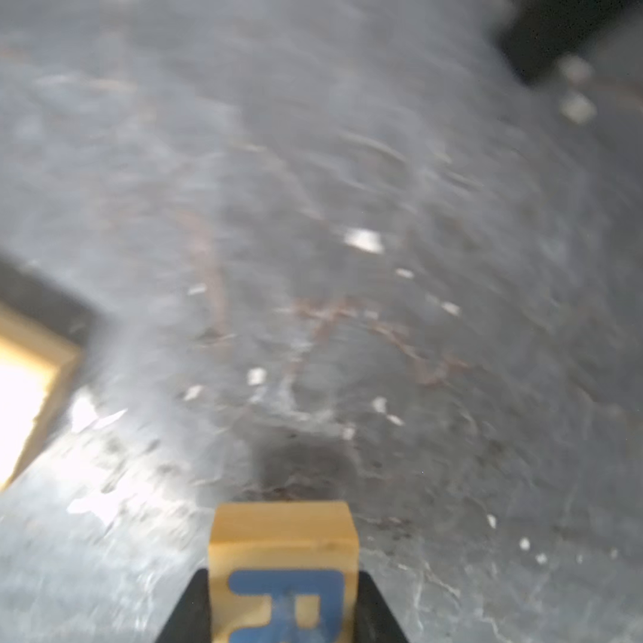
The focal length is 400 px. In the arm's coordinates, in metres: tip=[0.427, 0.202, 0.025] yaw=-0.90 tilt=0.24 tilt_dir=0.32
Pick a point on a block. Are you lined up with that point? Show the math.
Block: at (283, 549)
Going straight down, the gripper lands at: (291, 588)
Gap right in the image ≈ -0.002 m
Gap up in the image ≈ 0.018 m
Image right, in the arm's axes = (cos(yaw), sin(yaw)) = (cos(-0.90), sin(-0.90)) = (0.622, -0.783)
Image up, in the arm's axes = (-sin(yaw), cos(yaw)) = (0.783, 0.622)
Move = gap right * image right + gap up * image up = -0.002 * (0.622, -0.783) + 0.018 * (0.783, 0.622) = (0.013, 0.013) m
Goal = tip + move = (0.427, 0.202) + (0.013, 0.013) = (0.440, 0.215) m
Distance to move = sqrt(0.013^2 + 0.013^2) = 0.018 m
Lined up (within 0.02 m)? 0.018 < 0.02, so yes
